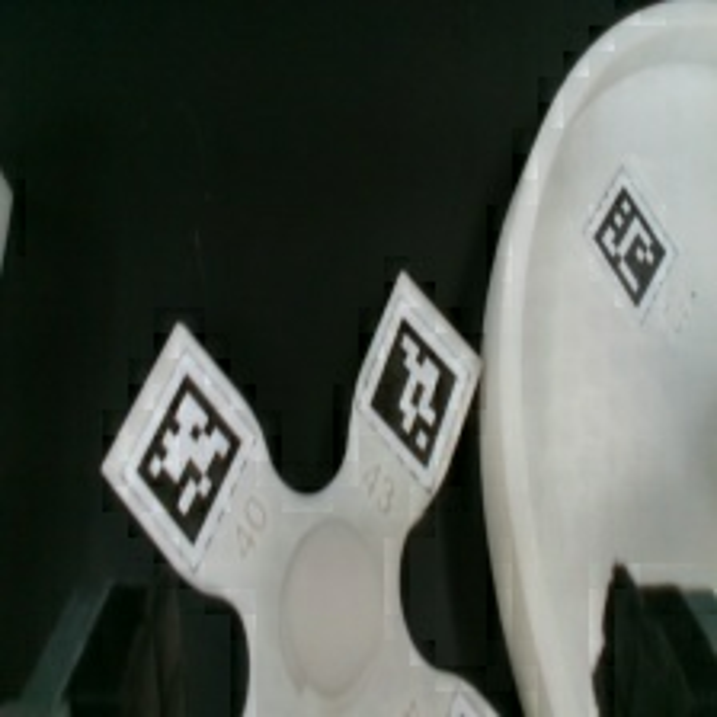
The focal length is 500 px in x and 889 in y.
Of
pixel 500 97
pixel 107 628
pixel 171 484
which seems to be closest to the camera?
pixel 107 628

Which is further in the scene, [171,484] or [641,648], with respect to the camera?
[171,484]

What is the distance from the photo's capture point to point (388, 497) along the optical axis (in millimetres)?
143

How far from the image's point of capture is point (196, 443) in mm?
140

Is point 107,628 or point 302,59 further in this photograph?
point 302,59

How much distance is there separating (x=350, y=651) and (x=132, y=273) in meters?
0.10

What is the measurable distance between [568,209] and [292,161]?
9.8 cm

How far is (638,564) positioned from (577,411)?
3.1 centimetres

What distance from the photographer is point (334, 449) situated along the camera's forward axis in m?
0.16

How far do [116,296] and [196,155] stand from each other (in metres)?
0.04

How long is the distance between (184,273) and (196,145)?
2.8 centimetres

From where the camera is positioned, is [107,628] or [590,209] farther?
[590,209]

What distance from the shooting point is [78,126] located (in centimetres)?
17.1

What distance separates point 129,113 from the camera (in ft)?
0.57

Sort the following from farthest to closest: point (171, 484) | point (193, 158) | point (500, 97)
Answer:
1. point (500, 97)
2. point (193, 158)
3. point (171, 484)

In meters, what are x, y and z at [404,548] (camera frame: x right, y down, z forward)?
(0.012, 0.033, 0.152)

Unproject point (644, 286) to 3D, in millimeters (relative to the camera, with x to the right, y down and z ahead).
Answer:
(98, -13, 177)

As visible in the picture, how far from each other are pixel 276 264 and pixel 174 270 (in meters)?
0.03

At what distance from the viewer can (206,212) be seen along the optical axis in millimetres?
169

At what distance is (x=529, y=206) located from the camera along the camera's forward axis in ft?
0.54

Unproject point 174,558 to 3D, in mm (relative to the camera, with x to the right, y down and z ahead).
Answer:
(-50, 30, 133)

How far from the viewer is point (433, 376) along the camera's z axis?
15.4 cm

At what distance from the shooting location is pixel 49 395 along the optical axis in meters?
0.15
